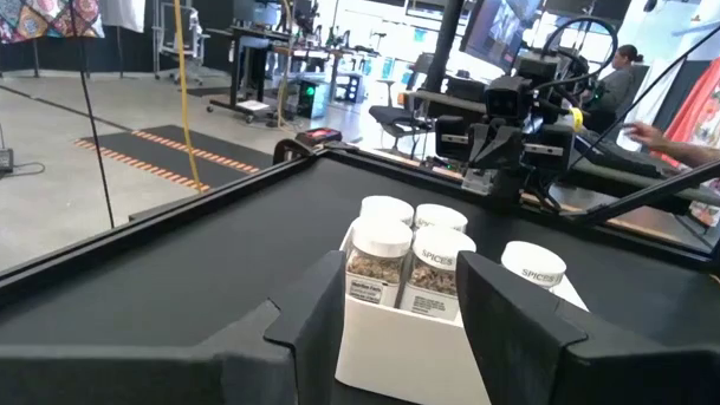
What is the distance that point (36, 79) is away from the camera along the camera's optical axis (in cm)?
422.6

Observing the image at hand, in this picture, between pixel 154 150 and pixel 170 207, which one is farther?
pixel 154 150

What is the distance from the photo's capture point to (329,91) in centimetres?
533.8

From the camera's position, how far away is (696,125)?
4.252 m

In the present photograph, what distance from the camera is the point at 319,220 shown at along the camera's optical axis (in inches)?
20.74

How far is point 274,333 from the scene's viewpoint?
62mm

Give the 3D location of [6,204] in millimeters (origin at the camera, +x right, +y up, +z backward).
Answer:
(-1802, -12, -1945)

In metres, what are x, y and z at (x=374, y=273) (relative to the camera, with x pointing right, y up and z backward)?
(0.010, -0.050, -0.270)

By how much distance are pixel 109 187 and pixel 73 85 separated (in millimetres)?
2918

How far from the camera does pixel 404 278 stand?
0.283m

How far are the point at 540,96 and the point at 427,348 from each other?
0.437 m

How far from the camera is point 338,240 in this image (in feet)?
1.585

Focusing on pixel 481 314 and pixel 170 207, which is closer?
pixel 481 314

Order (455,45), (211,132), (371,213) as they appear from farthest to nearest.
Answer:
(211,132) → (455,45) → (371,213)

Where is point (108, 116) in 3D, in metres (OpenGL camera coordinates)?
(-2.357, 0.807, -3.580)

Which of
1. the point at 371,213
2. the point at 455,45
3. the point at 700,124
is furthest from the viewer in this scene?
the point at 700,124

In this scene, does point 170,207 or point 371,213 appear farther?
point 170,207

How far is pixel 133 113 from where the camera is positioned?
3807 mm

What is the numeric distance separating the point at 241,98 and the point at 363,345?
496.4 centimetres

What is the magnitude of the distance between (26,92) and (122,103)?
0.802m

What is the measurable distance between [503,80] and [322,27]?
4.960m

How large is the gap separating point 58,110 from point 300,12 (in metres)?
2.756

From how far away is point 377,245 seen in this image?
10.44 inches
